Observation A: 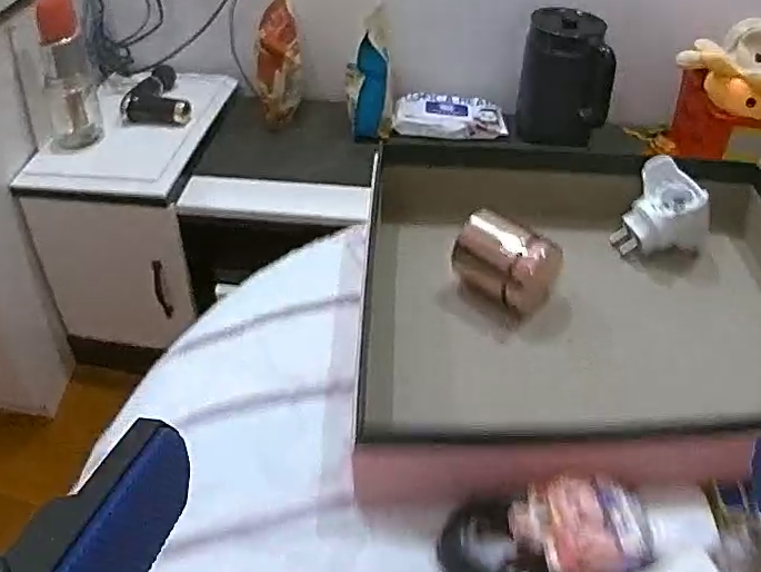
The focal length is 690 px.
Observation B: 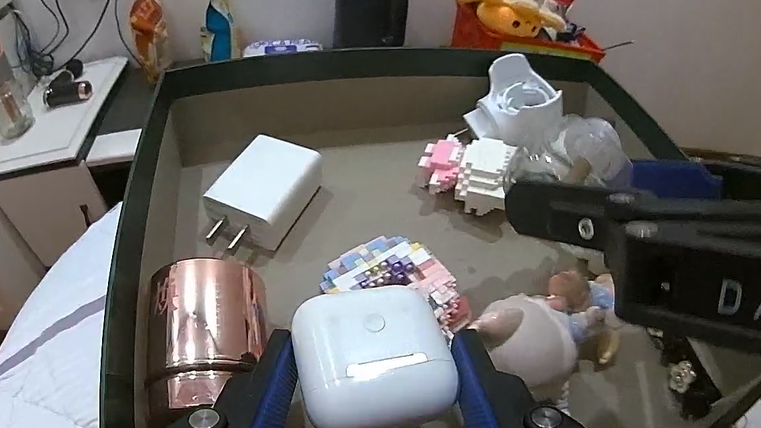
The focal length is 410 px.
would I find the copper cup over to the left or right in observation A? right
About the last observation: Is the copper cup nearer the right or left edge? left
